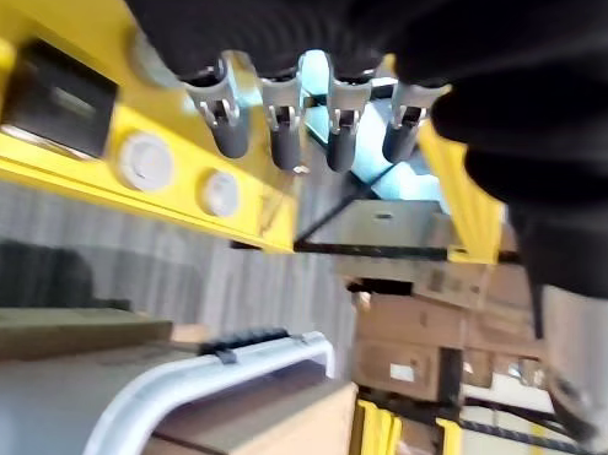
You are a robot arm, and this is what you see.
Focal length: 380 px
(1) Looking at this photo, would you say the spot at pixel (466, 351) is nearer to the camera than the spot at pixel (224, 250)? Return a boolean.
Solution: false
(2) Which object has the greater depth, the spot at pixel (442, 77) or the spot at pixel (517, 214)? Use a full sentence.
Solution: Of the spot at pixel (442, 77) and the spot at pixel (517, 214), the more remote from the camera is the spot at pixel (517, 214).
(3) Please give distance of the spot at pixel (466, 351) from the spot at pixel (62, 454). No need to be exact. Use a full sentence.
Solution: distance from the spot at pixel (466, 351) to the spot at pixel (62, 454) is roughly 181 cm
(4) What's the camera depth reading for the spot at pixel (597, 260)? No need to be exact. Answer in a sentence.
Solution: The camera's distance to the spot at pixel (597, 260) comes out to 8 cm.
